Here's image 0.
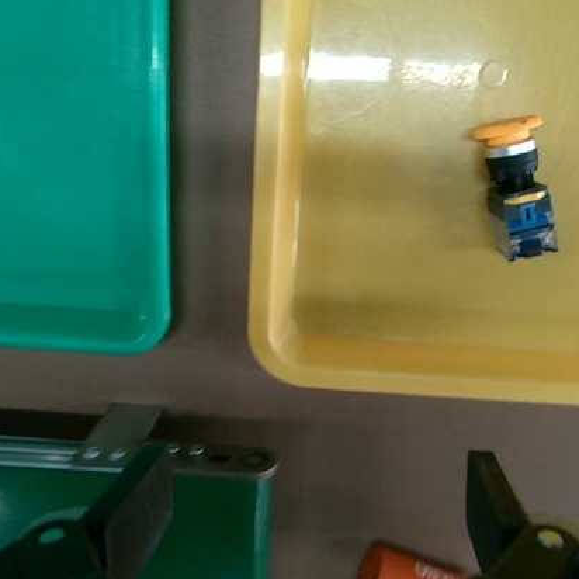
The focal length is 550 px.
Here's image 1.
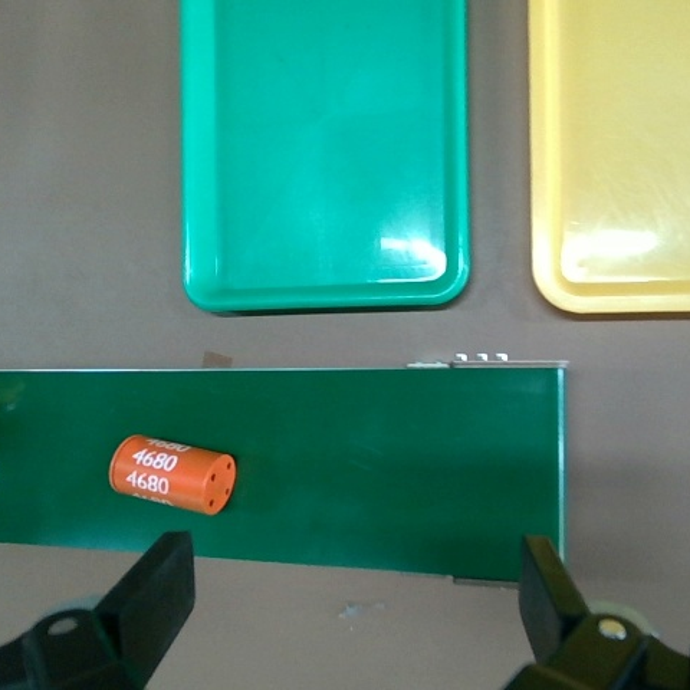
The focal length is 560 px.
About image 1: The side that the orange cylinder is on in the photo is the left.
